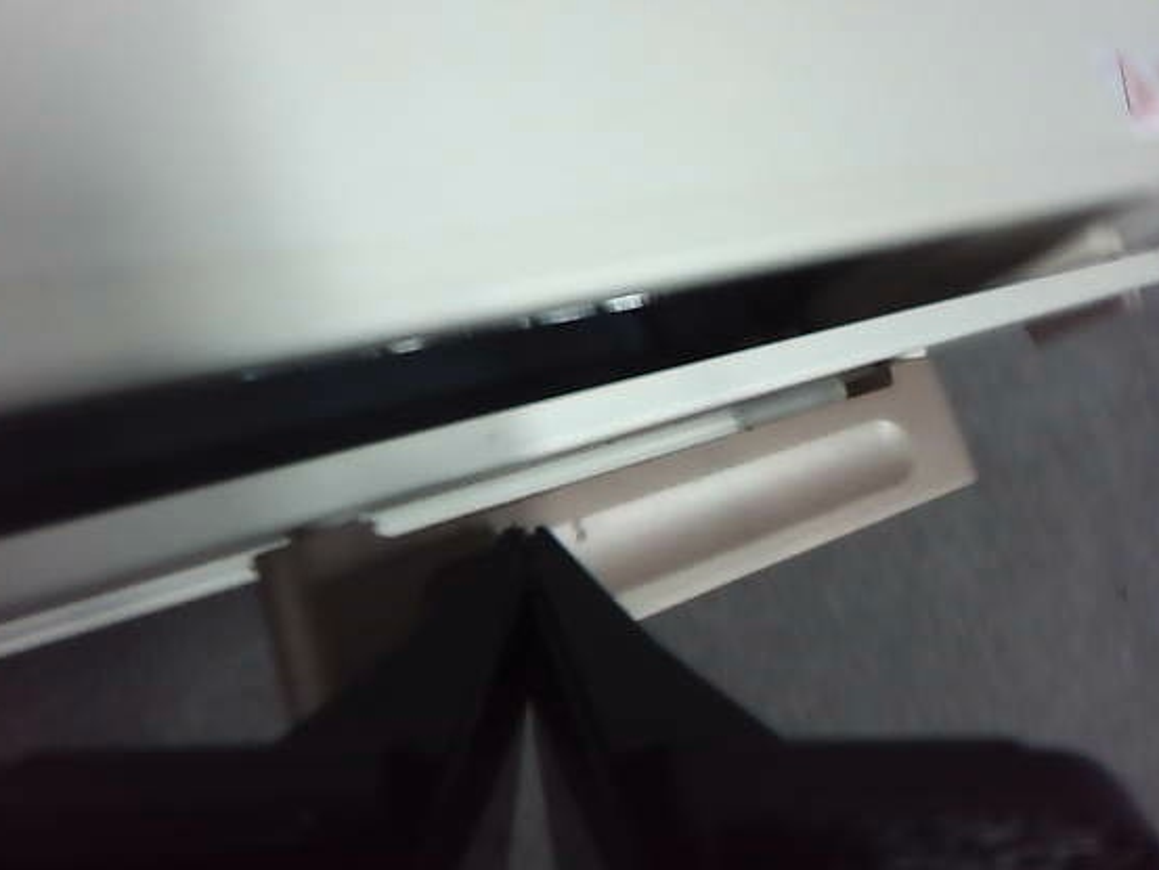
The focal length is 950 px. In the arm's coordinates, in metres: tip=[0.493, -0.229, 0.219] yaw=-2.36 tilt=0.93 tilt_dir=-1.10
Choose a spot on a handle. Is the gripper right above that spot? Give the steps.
Handle: at (761, 495)
Where the gripper would land: (532, 597)
Offset right in the picture ≈ 0.038 m
Offset up in the picture ≈ 0.020 m
Picture right, in the arm's axes = (cos(yaw), sin(yaw)) = (cos(-2.36), sin(-2.36)) = (-0.710, -0.704)
Picture up, in the arm's axes = (-sin(yaw), cos(yaw)) = (0.704, -0.710)
Move = offset right × picture right + offset up × picture up = 0.038 × (-0.710, -0.704) + 0.020 × (0.704, -0.710) = (-0.013, -0.041) m
New position = tip + move = (0.493, -0.229) + (-0.013, -0.041) = (0.480, -0.270) m
Length of the move = √((-0.013)² + (-0.041)²) = 0.043 m
Lined up (within 0.02 m)? 0.043 ≥ 0.02, so no
